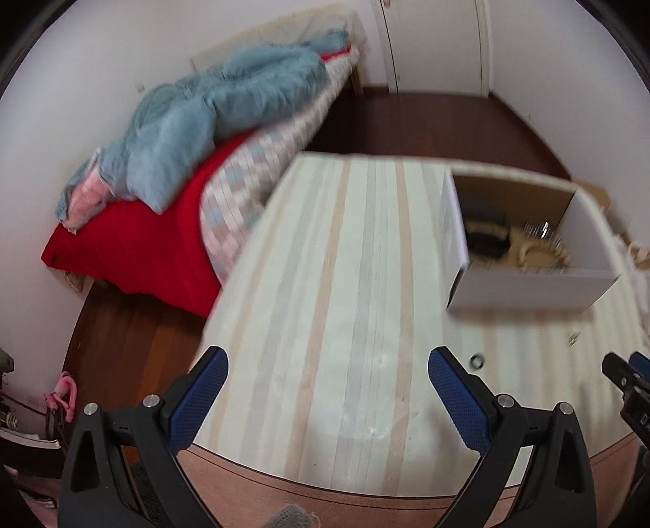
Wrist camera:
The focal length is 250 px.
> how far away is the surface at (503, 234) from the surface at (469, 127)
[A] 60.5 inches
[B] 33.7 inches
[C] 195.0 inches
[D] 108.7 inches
A
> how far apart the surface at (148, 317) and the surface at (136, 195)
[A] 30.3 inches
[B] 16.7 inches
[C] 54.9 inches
A
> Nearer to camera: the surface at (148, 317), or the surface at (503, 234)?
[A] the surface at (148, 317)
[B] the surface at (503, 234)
B
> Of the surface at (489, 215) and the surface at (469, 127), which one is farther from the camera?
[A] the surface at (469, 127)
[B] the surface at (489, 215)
A
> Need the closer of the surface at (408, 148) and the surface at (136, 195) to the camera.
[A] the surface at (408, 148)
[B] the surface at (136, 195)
B
